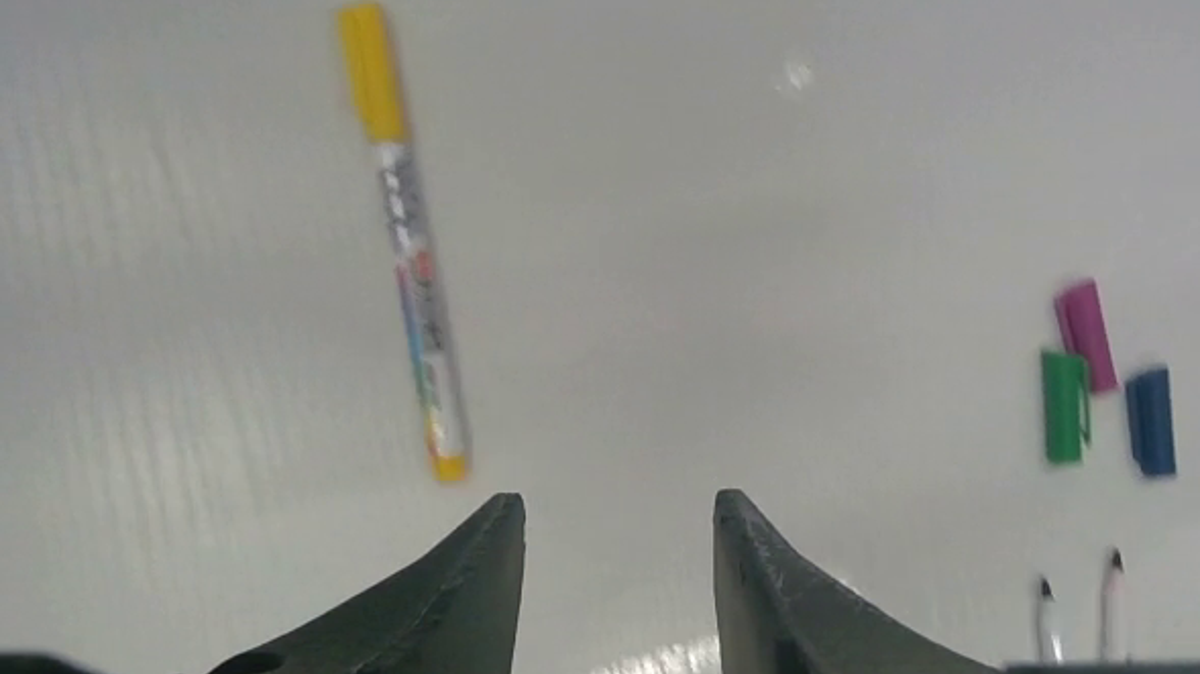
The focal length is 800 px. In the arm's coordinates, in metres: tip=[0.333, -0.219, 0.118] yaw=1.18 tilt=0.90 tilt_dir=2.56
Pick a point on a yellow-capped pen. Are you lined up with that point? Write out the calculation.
Yellow-capped pen: at (402, 241)
Where the gripper would land if lowered vertically: (554, 468)
Offset right in the picture ≈ -0.045 m
Offset up in the picture ≈ 0.068 m
Picture right, in the arm's axes = (cos(yaw), sin(yaw)) = (cos(1.18), sin(1.18)) = (0.381, 0.925)
Picture up, in the arm's axes = (-sin(yaw), cos(yaw)) = (-0.925, 0.381)
Move = offset right × picture right + offset up × picture up = -0.045 × (0.381, 0.925) + 0.068 × (-0.925, 0.381) = (-0.080, -0.016) m
Goal = tip + move = (0.333, -0.219) + (-0.080, -0.016) = (0.253, -0.235) m
Length of the move = √((-0.080)² + (-0.016)²) = 0.082 m
Lined up (within 0.02 m)? 0.082 ≥ 0.02, so no
